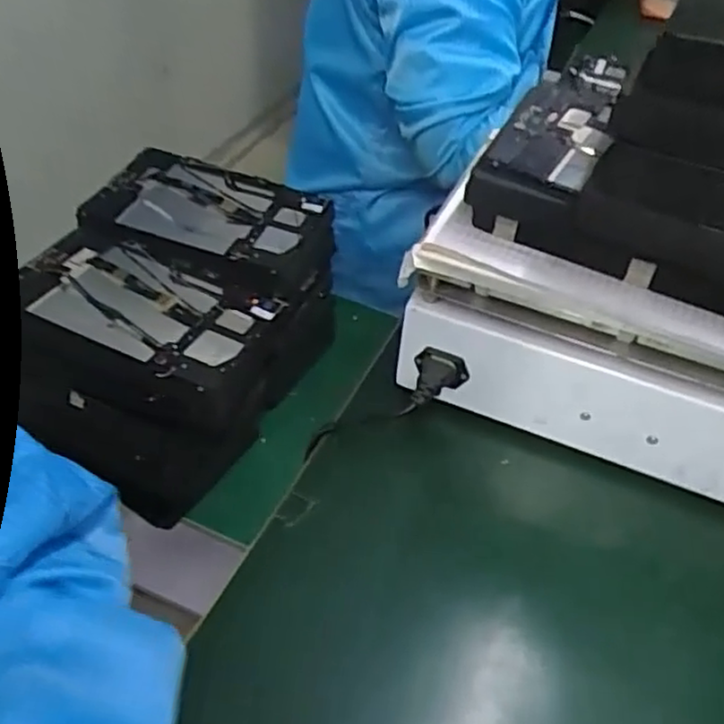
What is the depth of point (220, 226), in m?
0.77
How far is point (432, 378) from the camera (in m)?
0.49
